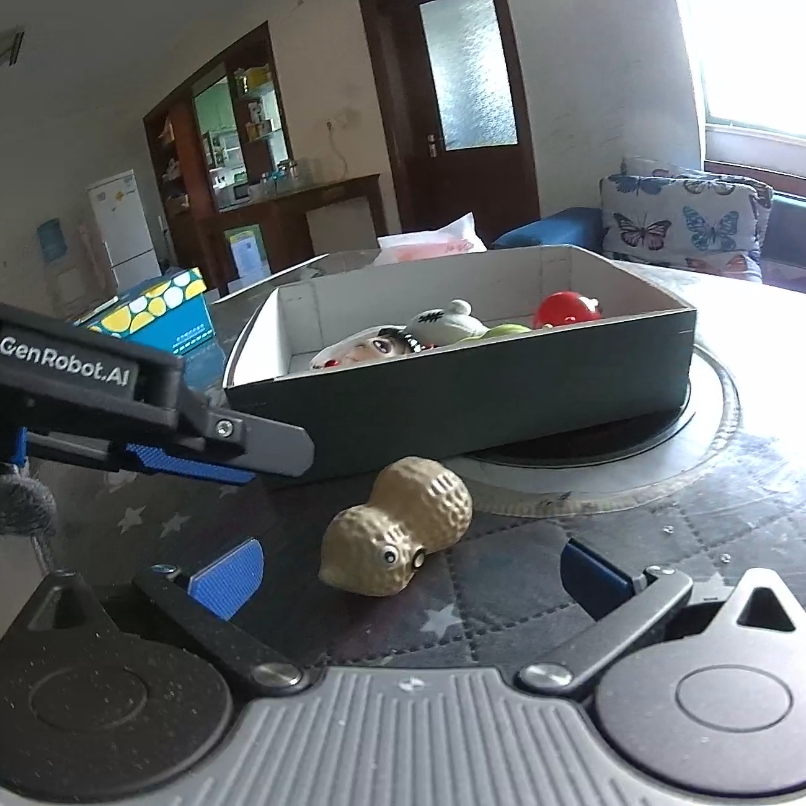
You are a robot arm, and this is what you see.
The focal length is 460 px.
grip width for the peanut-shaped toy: 1.4 in
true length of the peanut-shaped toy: 2.7 in
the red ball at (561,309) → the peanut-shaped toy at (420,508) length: 7.0 in
